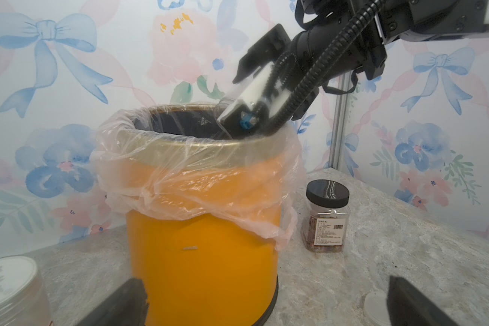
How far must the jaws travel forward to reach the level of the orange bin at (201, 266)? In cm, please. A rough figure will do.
14 centimetres.
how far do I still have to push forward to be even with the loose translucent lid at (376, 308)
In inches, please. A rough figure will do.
7 inches.
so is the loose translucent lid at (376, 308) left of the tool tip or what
No.
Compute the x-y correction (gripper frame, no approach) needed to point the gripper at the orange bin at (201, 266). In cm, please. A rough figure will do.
Left by 8 centimetres, down by 16 centimetres.
